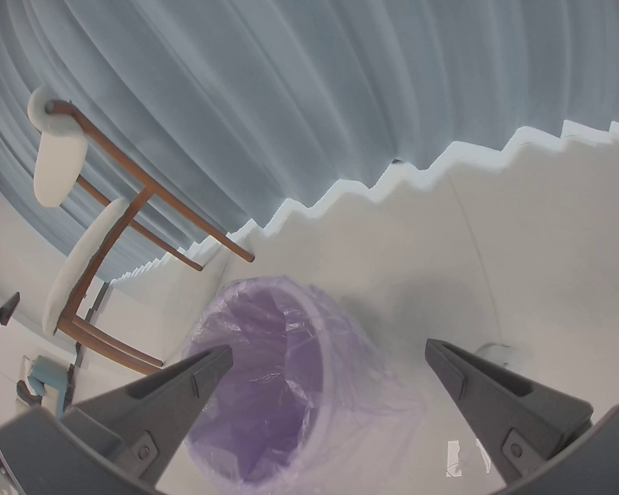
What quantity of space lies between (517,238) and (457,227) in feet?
0.394

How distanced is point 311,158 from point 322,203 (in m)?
0.143

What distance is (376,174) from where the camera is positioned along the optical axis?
525 millimetres

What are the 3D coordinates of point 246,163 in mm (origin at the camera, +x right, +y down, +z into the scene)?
(-199, -259, 619)

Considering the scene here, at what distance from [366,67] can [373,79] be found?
31mm

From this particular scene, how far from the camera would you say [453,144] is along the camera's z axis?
470 millimetres

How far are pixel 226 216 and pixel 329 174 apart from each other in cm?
42.5

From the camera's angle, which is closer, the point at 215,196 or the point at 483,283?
the point at 483,283

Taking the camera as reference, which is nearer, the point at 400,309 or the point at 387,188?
the point at 400,309

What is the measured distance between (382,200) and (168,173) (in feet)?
2.252

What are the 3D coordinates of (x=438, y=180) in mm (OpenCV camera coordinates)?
(313, -165, 444)

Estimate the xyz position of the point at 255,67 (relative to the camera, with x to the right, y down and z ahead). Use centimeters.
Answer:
(-13.3, -41.0, 38.8)

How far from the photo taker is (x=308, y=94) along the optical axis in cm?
41.4

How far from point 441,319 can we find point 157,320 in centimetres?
113.5

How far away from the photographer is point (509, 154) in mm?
354

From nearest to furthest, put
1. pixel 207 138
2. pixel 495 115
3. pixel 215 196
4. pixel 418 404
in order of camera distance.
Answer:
pixel 418 404, pixel 495 115, pixel 207 138, pixel 215 196

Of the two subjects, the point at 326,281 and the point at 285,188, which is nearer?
the point at 326,281

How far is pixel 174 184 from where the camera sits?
657mm

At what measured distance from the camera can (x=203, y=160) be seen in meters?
0.541

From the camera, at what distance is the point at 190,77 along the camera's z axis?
43.3 centimetres

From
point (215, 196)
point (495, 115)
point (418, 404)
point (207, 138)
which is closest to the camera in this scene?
point (418, 404)

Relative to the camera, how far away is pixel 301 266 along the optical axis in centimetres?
54.7

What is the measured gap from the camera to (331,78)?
1.139 feet
